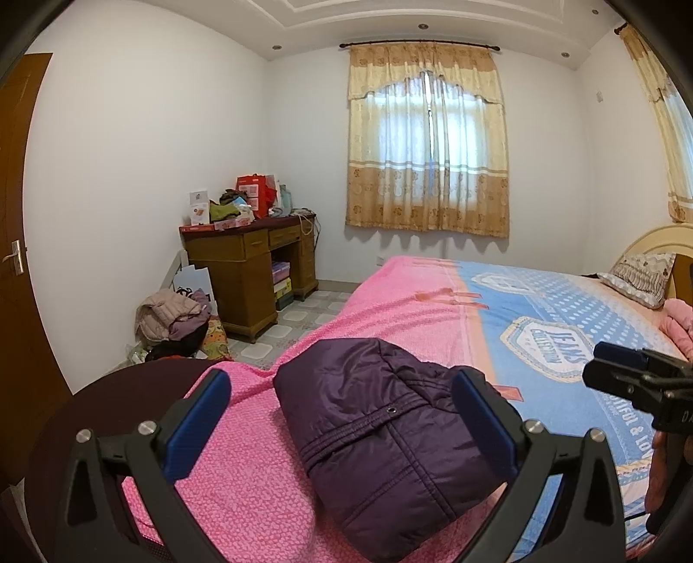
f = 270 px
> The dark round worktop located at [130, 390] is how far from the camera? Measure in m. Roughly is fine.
0.34 m, roughly.
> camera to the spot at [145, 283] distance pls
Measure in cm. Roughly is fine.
Close to 131 cm.
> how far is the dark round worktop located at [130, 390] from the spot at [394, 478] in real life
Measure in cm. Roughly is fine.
Straight line: 45 cm.
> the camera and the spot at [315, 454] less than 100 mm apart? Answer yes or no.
No.
